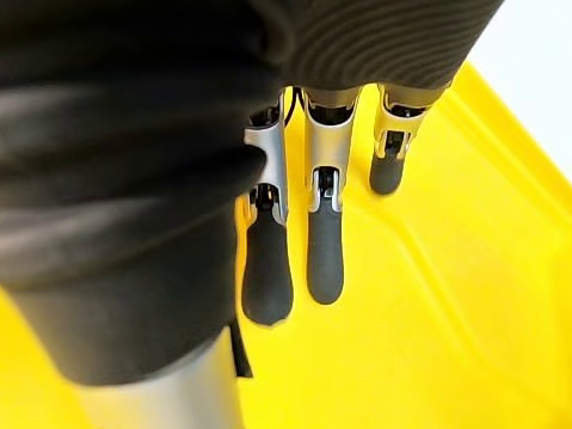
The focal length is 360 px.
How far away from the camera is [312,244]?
0.139 m

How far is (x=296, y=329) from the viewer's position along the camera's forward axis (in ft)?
0.443

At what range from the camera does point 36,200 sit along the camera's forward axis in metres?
0.046

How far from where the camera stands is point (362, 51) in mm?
68

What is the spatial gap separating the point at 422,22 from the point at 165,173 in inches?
1.97

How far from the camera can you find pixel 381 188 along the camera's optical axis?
0.159m

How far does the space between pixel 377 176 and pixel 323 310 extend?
0.198 feet

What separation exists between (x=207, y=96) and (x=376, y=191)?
0.410 feet

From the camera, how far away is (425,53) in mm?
70

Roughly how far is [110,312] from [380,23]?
63mm

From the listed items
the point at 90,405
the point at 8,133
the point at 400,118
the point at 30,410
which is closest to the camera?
the point at 8,133

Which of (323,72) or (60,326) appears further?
(323,72)

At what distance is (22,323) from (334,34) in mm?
104

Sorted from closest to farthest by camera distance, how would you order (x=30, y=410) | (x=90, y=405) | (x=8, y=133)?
(x=8, y=133) < (x=90, y=405) < (x=30, y=410)

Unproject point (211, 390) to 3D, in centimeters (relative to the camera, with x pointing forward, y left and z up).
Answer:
(6.4, 1.3, -3.1)

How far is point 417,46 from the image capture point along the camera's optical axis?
6.7 centimetres

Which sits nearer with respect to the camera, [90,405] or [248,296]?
[90,405]

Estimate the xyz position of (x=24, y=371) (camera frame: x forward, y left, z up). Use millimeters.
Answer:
(92, 66, -39)

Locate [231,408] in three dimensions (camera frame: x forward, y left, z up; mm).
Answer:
(69, 10, -37)

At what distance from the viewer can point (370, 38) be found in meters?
0.064

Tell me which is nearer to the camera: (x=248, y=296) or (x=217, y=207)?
(x=217, y=207)

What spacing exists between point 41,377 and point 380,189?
135mm

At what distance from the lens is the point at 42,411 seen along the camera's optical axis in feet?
0.300
